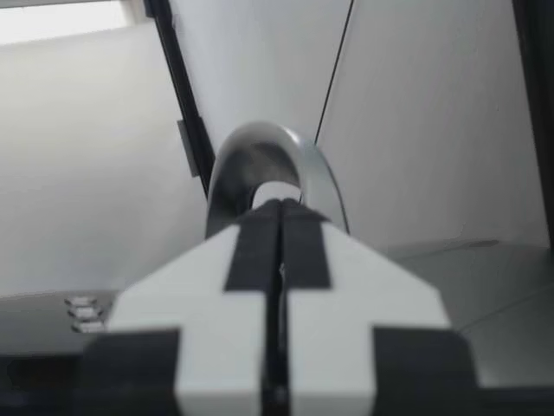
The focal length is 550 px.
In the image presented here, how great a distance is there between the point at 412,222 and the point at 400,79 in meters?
0.11

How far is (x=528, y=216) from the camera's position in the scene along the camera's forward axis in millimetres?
315

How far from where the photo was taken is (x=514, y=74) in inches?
11.50

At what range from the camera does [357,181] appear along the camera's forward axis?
0.46 metres

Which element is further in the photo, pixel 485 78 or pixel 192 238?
pixel 192 238

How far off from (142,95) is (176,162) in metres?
0.10

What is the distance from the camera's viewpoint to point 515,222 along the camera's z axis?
32.5cm

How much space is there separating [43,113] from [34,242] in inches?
7.48

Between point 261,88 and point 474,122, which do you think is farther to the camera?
point 261,88

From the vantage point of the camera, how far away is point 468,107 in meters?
0.33

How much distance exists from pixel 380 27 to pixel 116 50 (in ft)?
1.43

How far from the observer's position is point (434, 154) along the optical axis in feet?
1.21

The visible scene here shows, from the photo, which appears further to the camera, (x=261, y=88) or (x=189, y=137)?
(x=189, y=137)

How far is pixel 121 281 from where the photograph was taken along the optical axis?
2.679 feet

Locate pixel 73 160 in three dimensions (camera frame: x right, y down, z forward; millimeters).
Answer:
(-271, -75, 743)

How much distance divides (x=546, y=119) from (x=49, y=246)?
0.70 meters

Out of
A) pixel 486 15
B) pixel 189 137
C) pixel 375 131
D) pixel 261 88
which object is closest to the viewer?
pixel 486 15

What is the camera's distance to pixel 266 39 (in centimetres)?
50.5

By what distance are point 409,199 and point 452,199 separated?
0.04 meters

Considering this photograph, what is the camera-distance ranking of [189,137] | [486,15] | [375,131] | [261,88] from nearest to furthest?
[486,15] < [375,131] < [261,88] < [189,137]

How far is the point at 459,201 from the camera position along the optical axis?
0.36 metres

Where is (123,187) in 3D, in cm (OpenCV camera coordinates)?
(-20.8, -3.9, 76.1)

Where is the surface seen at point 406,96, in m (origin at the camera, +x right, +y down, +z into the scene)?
(0.089, -0.080, 0.371)
